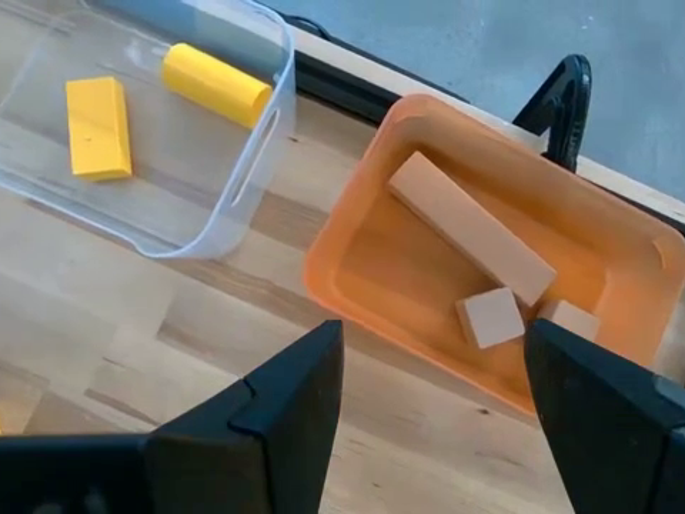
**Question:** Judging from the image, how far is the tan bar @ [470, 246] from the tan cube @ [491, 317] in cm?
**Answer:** approx. 5 cm

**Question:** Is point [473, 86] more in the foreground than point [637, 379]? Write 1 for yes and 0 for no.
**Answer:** 0

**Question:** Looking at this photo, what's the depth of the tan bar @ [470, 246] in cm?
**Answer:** approx. 29 cm

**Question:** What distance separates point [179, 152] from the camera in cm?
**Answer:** approx. 32 cm

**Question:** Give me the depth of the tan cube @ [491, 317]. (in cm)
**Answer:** approx. 27 cm

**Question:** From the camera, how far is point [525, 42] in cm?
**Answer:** approx. 125 cm

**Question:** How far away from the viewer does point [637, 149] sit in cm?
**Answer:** approx. 119 cm

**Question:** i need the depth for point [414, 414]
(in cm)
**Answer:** approx. 29 cm

